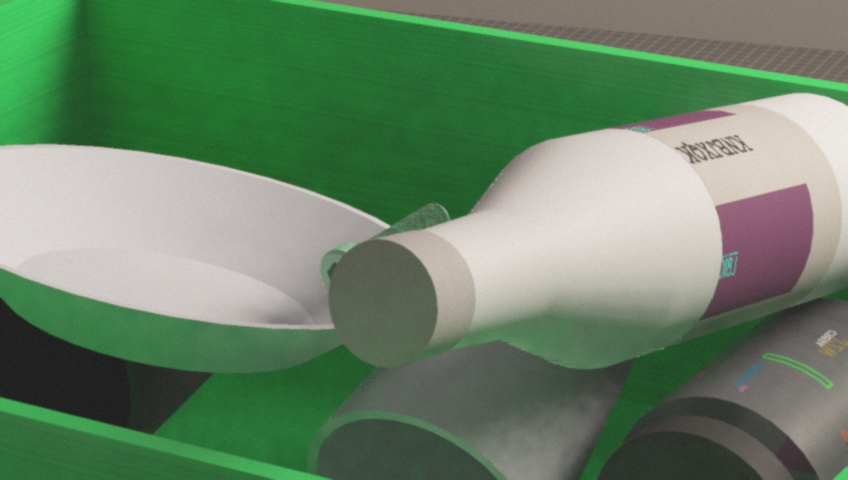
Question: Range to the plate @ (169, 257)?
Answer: 92.7 cm.

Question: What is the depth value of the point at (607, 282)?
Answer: The point at (607, 282) sits about 76.9 cm away.

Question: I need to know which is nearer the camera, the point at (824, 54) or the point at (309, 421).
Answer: That's the point at (309, 421).

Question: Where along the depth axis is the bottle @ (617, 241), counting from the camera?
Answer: That's 77.0 cm.

